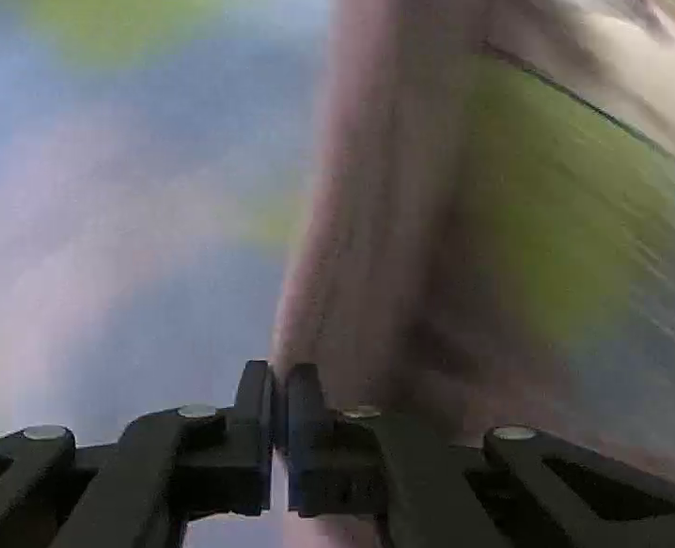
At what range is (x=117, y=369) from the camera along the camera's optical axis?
0.817 ft

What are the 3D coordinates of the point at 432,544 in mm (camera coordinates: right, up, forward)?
(10, -28, 69)

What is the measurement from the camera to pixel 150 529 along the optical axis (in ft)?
0.240

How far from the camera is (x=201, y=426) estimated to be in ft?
0.336

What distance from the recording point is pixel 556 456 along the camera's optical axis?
0.295 feet

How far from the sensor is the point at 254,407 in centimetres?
11.7

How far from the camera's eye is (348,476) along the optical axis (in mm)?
97

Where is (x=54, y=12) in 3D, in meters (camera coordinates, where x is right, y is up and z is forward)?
(-0.153, 0.141, 0.341)

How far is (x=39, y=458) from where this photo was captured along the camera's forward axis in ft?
0.282

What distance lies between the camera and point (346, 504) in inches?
3.87

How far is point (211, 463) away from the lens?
0.096 meters
